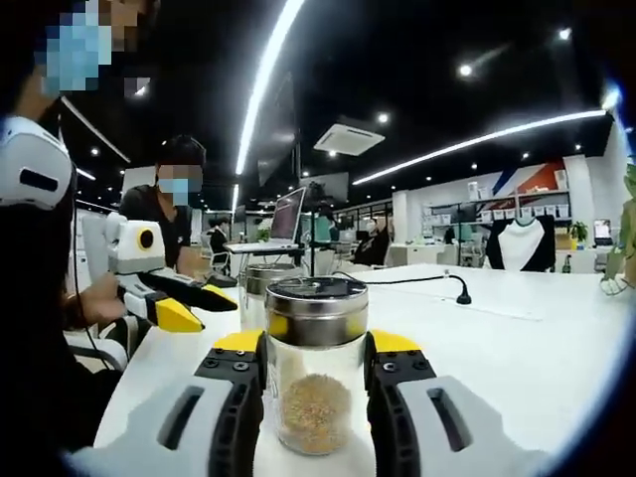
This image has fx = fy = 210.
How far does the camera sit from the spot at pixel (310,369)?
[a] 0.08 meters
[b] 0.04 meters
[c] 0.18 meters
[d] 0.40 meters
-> a
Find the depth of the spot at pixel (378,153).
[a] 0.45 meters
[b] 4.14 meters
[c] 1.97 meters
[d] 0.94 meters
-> b
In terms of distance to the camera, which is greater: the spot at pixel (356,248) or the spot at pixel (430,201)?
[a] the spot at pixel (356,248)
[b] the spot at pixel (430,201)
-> b
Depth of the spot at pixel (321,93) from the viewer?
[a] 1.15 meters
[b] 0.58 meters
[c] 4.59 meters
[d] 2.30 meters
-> d
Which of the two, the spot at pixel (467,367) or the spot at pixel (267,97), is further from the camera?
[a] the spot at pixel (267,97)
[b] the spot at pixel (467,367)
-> a
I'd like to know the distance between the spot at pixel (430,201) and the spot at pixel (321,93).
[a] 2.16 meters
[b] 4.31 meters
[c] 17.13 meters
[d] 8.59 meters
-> b
